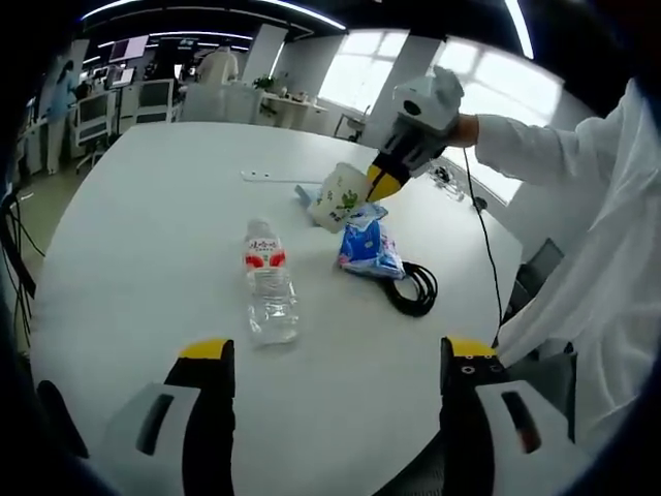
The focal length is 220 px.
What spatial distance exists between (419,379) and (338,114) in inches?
160.28

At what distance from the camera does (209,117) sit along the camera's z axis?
82.7cm

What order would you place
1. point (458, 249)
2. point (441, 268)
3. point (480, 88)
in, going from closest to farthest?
point (441, 268) < point (458, 249) < point (480, 88)

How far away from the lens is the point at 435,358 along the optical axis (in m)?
0.270

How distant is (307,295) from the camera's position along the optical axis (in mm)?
283

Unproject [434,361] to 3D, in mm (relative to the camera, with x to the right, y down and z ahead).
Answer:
(141, 168, 266)

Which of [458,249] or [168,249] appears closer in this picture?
[168,249]

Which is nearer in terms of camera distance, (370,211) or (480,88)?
(370,211)

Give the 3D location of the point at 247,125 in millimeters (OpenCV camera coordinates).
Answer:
(-422, -560, 836)

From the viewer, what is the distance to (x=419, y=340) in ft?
0.946

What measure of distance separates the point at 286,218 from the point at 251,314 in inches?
8.98

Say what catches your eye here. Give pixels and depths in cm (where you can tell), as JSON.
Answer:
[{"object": "blue snack packet", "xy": [368, 246], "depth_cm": 39.5}, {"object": "clear water bottle", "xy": [268, 287]}, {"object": "coiled black cable", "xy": [414, 288]}, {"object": "white sleeve", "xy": [547, 148]}, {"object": "white table", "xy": [155, 207], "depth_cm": 27.9}, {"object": "blue-and-white pouch", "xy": [310, 196]}]

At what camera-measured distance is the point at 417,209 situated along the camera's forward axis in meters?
0.726

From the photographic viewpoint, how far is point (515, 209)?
66.07 inches

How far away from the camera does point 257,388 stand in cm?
16.9

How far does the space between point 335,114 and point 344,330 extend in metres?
4.057

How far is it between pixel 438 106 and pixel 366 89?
12.062 ft

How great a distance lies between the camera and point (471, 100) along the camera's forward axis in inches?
70.31
